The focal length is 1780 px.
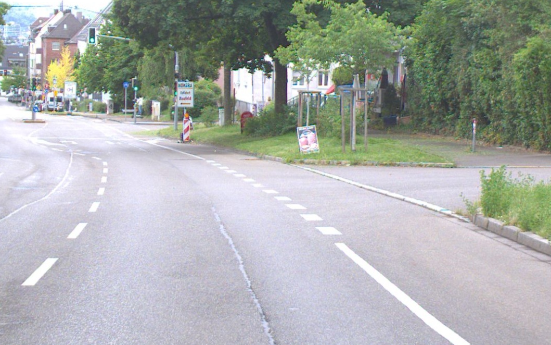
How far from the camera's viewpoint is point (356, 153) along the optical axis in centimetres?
5045

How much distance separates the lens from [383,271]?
17663 millimetres

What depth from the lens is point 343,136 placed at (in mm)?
58718

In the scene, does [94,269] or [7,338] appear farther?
[94,269]

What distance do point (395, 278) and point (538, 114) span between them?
115 feet

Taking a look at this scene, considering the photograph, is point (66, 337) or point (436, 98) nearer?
point (66, 337)

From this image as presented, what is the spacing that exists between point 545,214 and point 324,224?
452cm

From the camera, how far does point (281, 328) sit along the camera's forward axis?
506 inches

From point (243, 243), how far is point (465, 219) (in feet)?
15.9

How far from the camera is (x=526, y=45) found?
173 feet

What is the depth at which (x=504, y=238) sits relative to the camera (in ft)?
71.2

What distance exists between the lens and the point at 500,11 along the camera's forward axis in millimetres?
54911

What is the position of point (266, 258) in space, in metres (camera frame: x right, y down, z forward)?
(-0.10, 0.92, 19.27)

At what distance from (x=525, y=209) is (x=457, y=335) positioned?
36.4 feet

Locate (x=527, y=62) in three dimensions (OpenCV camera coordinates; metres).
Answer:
(7.44, -3.21, 52.69)

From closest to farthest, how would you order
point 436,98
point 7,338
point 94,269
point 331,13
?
point 7,338 < point 94,269 < point 331,13 < point 436,98

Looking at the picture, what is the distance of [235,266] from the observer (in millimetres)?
18030

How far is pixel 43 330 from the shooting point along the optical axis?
41.7 feet

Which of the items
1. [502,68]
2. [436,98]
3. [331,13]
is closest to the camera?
[502,68]

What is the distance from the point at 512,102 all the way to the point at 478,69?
4.06m

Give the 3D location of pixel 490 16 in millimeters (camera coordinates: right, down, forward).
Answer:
(6603, -4741, 54894)

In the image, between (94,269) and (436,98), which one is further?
(436,98)

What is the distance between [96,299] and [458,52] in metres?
48.8
